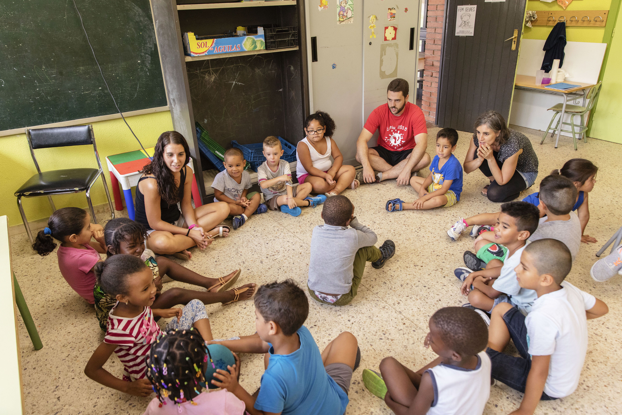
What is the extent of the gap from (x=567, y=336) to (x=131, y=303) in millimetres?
1624

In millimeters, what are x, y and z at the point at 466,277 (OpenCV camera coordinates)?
(837, 378, 2165)

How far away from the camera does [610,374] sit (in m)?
1.71

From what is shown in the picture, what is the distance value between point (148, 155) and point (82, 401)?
6.50 ft

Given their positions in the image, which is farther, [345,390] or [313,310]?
[313,310]

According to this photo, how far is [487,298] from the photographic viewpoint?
1.96 metres

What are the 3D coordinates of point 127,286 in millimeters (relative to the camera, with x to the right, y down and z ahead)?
(-692, 298, 1542)

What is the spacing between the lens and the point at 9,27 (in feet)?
9.15

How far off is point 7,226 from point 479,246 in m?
2.44

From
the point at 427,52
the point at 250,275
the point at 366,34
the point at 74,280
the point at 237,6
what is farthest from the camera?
the point at 427,52

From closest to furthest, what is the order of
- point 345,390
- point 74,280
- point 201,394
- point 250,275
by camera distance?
point 201,394, point 345,390, point 74,280, point 250,275

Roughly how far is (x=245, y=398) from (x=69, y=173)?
2498 mm

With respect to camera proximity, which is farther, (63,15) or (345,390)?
(63,15)

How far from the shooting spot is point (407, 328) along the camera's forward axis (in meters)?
2.01

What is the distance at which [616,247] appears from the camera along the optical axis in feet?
7.89

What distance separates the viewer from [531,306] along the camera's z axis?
170 centimetres

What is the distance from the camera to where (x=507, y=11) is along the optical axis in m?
4.24

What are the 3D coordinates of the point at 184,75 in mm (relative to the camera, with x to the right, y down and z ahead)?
(-937, -974, 3002)

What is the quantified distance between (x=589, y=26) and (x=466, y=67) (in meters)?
1.24

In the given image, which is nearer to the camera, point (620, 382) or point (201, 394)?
point (201, 394)

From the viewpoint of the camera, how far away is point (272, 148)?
3128 mm

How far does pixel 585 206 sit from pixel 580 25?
281 cm

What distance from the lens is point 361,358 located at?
1.86 meters
